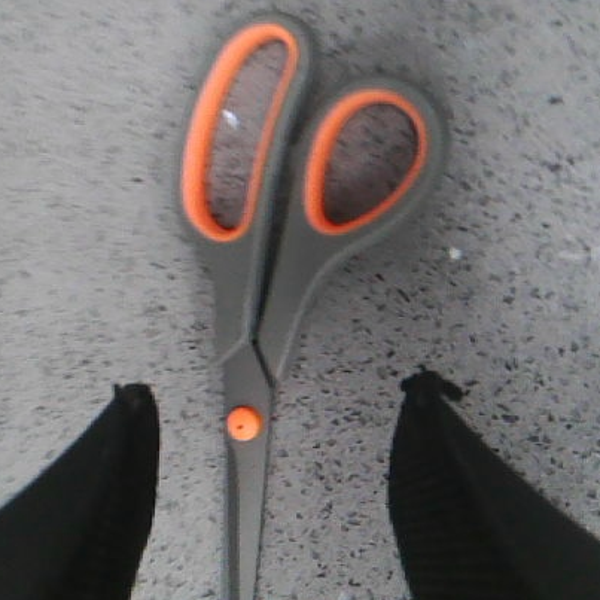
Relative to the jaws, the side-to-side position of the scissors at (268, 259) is 0.001 m left.
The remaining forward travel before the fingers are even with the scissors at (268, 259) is 0.104 m.
